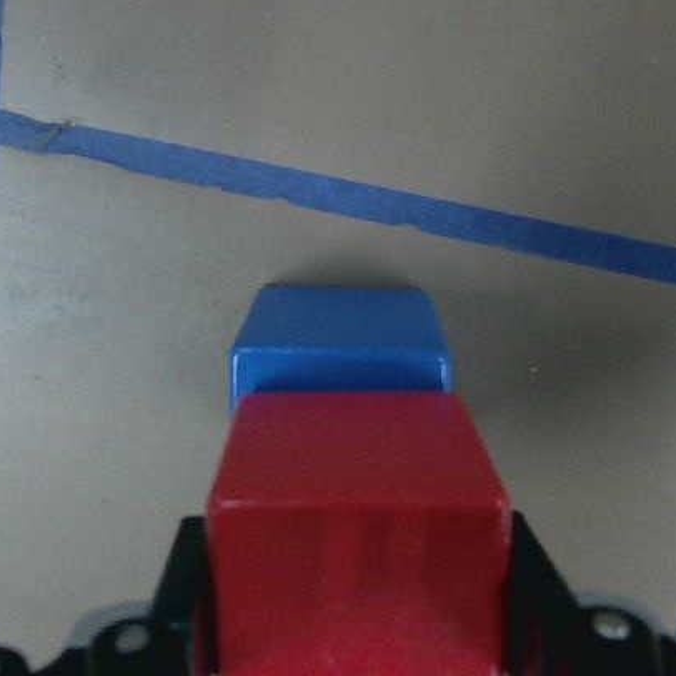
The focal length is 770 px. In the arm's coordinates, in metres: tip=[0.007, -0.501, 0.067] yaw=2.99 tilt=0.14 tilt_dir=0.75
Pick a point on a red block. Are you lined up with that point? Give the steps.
Red block: pixel (360, 505)
Going straight down, the gripper lands at: (350, 560)
Offset right in the picture ≈ 0.002 m
Offset up in the picture ≈ 0.028 m
Picture right, in the arm's axes = (cos(yaw), sin(yaw)) = (cos(2.99), sin(2.99)) = (-0.989, 0.151)
Picture up, in the arm's axes = (-sin(yaw), cos(yaw)) = (-0.151, -0.989)
Move = offset right × picture right + offset up × picture up = 0.002 × (-0.989, 0.151) + 0.028 × (-0.151, -0.989) = (-0.006, -0.027) m
Goal = tip + move = (0.007, -0.501) + (-0.006, -0.027) = (0.001, -0.528) m
Length of the move = √((-0.006)² + (-0.027)²) = 0.028 m
Lined up (within 0.02 m)? 0.028 ≥ 0.02, so no
